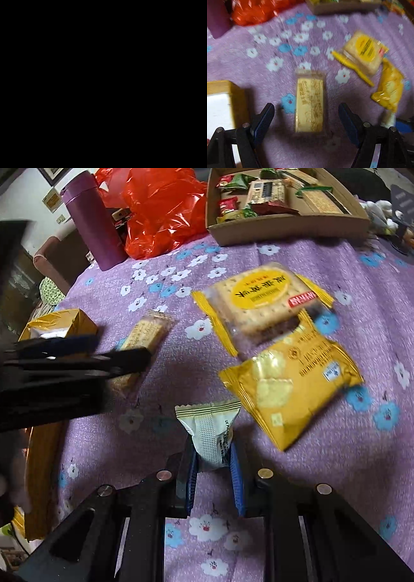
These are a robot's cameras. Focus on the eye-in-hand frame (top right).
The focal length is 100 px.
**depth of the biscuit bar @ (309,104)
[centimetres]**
12.4 cm

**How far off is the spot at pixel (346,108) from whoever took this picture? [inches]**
3.8 in

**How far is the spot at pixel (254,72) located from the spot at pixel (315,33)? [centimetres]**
12.3 cm

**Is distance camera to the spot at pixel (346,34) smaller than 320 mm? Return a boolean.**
true

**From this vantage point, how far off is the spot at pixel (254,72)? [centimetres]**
13.9 cm

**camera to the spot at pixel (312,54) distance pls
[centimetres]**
15.2 cm

